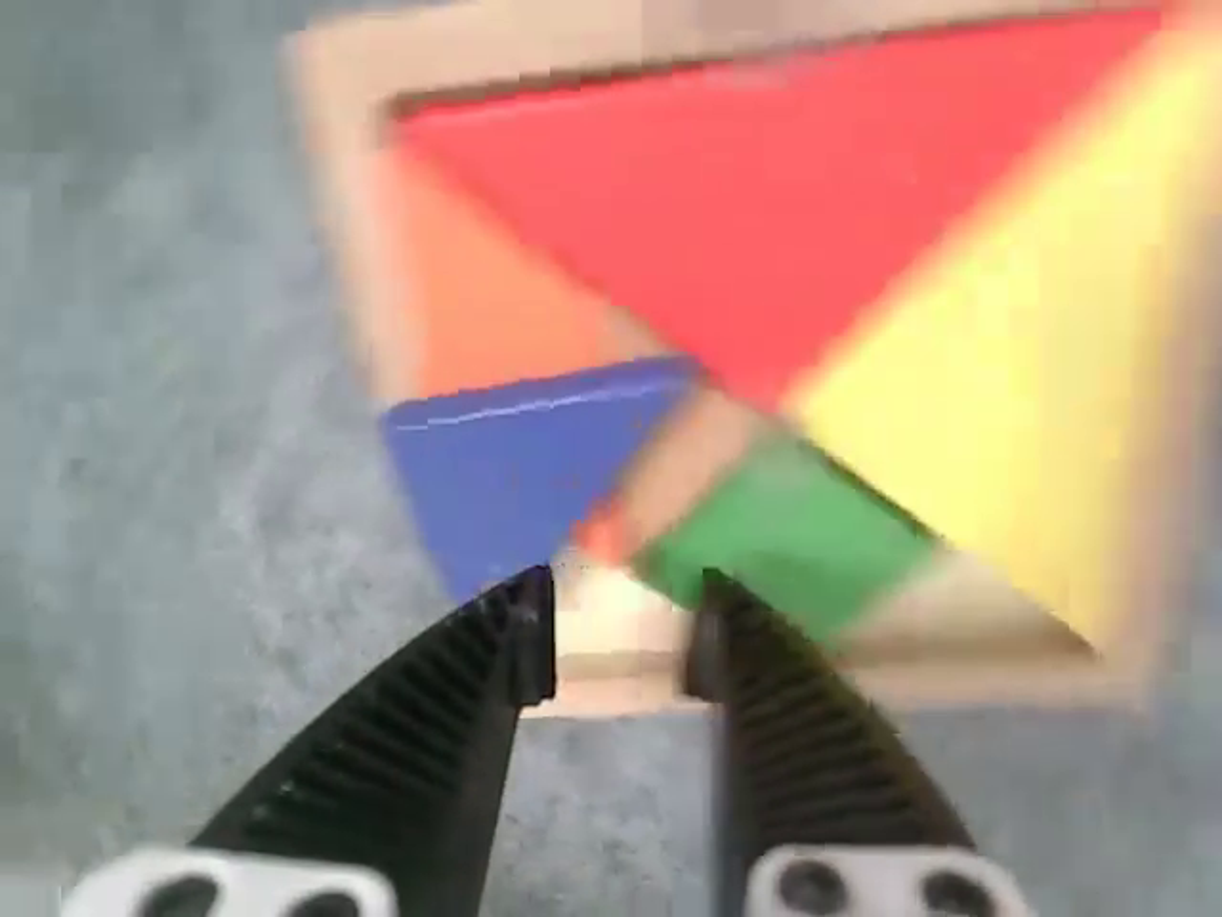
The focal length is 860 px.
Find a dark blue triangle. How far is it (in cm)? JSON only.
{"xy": [503, 467], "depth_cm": 13.8}
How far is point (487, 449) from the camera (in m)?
0.137
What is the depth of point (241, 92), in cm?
12.5
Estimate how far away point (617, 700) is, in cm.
16.2
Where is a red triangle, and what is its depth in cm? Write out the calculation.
Pixel: (739, 201)
Edge pixels: (778, 62), (823, 353)
Size in the image = sqrt((823 - 778)^2 + (353 - 62)^2) = 294 px
Real size ≈ 3.9 cm
Depth = focal length * real size / size in the image = 860 * 3.9 / 294 = 11.4 cm
